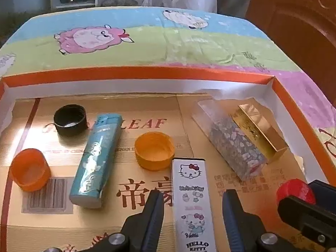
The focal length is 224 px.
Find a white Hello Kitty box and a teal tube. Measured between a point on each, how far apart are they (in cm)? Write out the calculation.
White Hello Kitty box: pixel (194, 212), depth ≈ 13.6 cm
Teal tube: pixel (95, 164), depth ≈ 13.8 cm
Gap in the image plane ≈ 7.2 cm
Depth gap = 13.8 - 13.6 = 0.2 cm
Distance = √(gap in the image plane² + depth gap²) = √(7.2² + 0.2²) = 7.2 cm
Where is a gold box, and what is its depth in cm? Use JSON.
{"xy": [261, 130], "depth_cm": 19.4}
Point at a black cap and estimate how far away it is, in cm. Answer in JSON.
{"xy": [69, 121], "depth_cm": 17.1}
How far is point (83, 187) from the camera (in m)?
0.12
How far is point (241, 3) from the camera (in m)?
1.24
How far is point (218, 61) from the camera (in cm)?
30.5
